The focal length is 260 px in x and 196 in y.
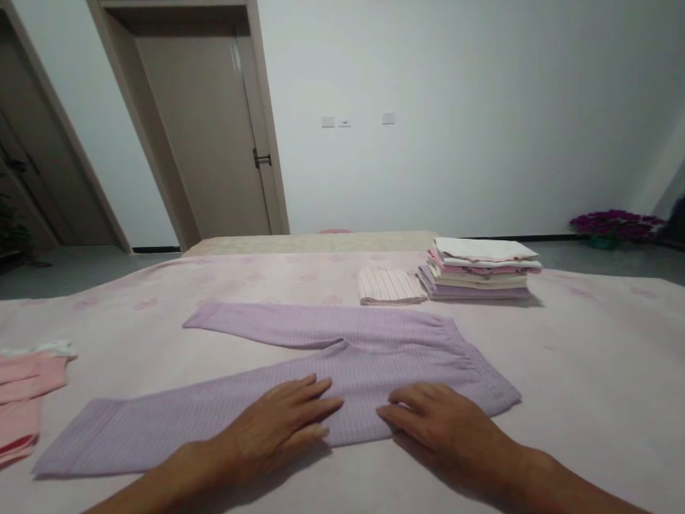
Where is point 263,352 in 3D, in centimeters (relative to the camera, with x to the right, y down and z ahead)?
(-13.6, 21.6, 46.4)

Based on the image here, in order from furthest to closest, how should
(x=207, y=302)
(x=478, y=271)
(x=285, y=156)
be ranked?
(x=285, y=156), (x=207, y=302), (x=478, y=271)

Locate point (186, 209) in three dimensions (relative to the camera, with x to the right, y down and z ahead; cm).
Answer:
(-121.3, -49.5, 197.1)

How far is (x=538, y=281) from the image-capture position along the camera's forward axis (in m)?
0.734

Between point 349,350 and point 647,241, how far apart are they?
2.818 metres

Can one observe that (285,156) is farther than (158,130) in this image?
Yes

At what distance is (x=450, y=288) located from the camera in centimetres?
59.6

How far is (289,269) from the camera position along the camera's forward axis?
0.792 meters

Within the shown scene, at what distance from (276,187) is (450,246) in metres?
1.627

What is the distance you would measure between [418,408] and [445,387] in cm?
4.8

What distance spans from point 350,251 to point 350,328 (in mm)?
470

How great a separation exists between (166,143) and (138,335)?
73.86 inches

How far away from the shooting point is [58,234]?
216.0 centimetres

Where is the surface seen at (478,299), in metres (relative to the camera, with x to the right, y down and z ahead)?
(0.304, 0.123, 0.602)

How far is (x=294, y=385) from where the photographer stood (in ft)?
1.290

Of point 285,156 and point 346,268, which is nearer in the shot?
point 346,268

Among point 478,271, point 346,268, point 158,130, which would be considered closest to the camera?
point 478,271

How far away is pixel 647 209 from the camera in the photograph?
2.038 m

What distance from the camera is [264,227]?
7.497ft

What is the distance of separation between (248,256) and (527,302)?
2.686 ft

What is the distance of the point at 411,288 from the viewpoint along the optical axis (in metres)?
0.636

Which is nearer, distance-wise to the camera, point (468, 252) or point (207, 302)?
point (468, 252)

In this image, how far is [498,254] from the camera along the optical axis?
1.809 feet
